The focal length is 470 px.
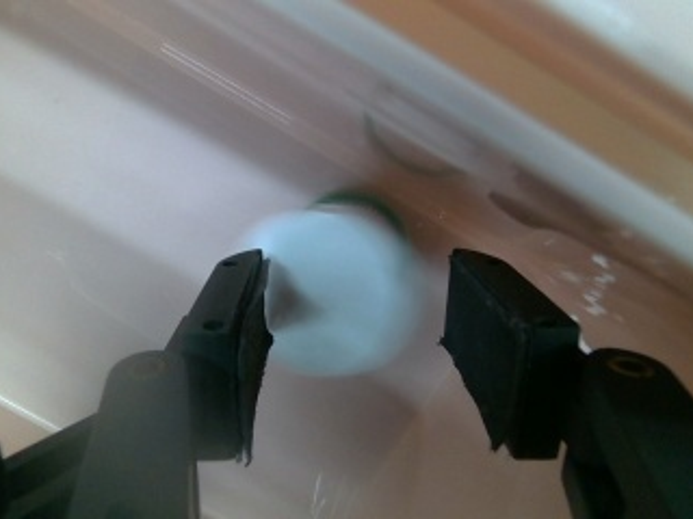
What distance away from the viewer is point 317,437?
180 mm

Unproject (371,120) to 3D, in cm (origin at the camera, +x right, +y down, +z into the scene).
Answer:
(0.8, -4.6, 15.5)

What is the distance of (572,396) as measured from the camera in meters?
0.076

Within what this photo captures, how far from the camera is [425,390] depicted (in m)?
0.178

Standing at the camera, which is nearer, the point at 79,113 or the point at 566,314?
the point at 566,314

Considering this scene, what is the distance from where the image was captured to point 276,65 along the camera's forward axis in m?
0.153

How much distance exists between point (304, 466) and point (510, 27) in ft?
0.569

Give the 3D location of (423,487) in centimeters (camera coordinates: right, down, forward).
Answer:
(3.0, 9.0, 18.7)

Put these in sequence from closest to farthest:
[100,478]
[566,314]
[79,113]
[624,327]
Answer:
[100,478]
[566,314]
[79,113]
[624,327]

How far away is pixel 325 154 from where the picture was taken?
0.522ft

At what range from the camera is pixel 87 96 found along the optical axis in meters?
0.154

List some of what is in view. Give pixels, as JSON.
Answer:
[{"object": "small white round container", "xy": [334, 297]}]

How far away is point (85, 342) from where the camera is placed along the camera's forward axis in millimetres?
170

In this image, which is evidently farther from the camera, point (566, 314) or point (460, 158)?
point (460, 158)

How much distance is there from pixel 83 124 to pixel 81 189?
0.022 metres

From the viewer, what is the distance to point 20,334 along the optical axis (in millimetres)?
168

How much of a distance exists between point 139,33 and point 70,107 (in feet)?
0.115

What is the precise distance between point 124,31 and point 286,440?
157 mm
